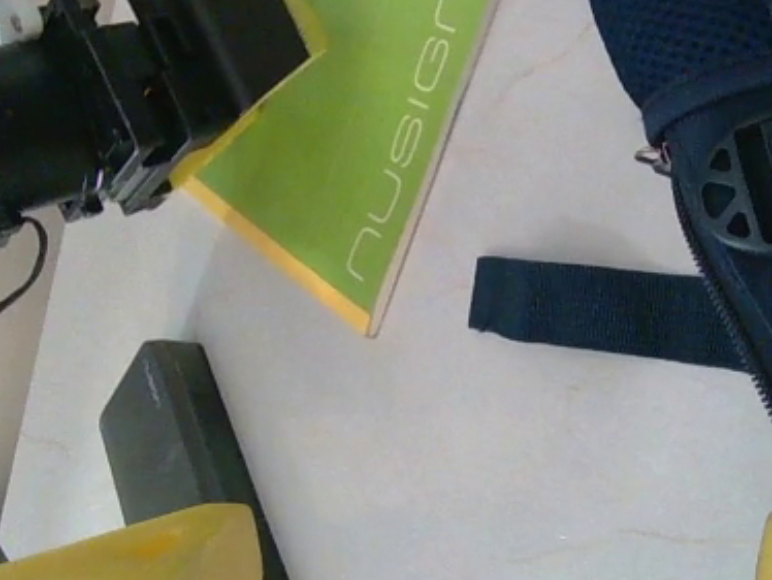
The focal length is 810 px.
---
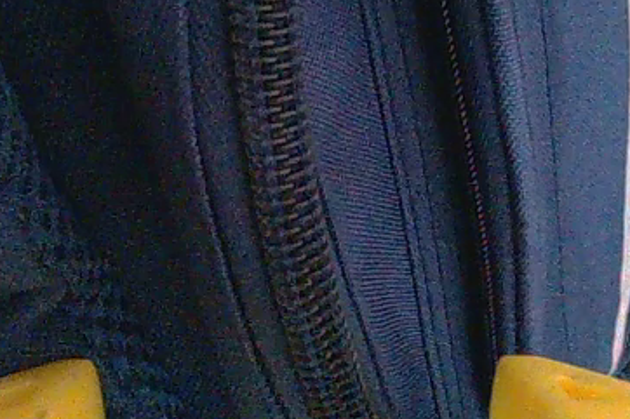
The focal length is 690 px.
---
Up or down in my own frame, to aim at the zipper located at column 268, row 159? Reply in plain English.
Direction: up.
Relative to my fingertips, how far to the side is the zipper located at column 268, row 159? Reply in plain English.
Best guess: 4 millimeters left.
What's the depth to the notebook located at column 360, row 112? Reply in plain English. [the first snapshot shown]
It's 337 millimeters away.
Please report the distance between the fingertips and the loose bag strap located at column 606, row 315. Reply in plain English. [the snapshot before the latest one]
That's about 149 millimeters.
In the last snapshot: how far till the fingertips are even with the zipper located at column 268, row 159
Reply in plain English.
Looks like 12 millimeters.
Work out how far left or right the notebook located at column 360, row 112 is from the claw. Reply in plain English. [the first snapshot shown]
It comes to 61 millimeters left.
